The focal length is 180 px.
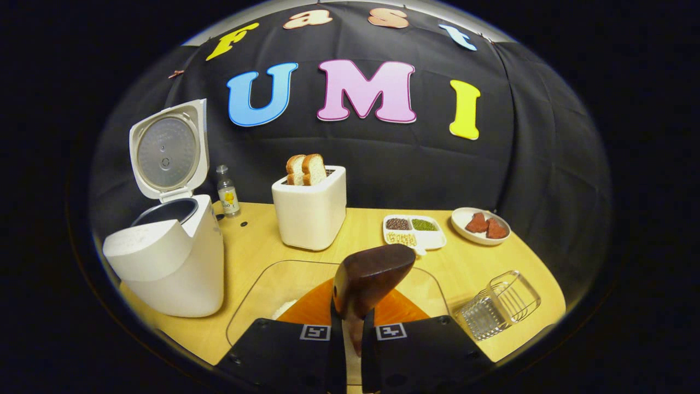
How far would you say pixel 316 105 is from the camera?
531 millimetres

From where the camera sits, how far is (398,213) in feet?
1.85

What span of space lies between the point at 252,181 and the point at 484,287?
83.2 centimetres

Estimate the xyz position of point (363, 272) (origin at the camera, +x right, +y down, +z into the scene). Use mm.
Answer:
(5, 32, 63)

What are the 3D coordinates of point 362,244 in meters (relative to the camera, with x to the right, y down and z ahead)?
(0.029, 0.117, 0.404)

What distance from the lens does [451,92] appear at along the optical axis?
50.1 cm

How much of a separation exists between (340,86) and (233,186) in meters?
0.54

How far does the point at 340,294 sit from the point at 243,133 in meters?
0.73

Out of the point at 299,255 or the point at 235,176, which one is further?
the point at 235,176

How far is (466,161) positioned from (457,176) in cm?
9.2

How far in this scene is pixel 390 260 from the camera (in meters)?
0.07

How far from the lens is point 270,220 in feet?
1.66

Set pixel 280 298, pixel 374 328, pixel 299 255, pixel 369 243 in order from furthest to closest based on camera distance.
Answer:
pixel 369 243, pixel 299 255, pixel 280 298, pixel 374 328

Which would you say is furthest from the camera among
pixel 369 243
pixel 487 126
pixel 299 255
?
pixel 487 126

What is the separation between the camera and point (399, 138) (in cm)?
58.8

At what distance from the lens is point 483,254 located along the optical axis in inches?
12.79

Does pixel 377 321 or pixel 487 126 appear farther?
pixel 487 126

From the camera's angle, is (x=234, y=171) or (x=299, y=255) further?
(x=234, y=171)

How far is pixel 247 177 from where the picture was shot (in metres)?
0.63

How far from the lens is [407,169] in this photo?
2.087ft

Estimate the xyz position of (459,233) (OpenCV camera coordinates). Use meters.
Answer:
(0.308, 0.103, 0.420)

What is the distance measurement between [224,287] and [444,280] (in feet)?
1.42

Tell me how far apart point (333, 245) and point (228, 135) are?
0.64 meters
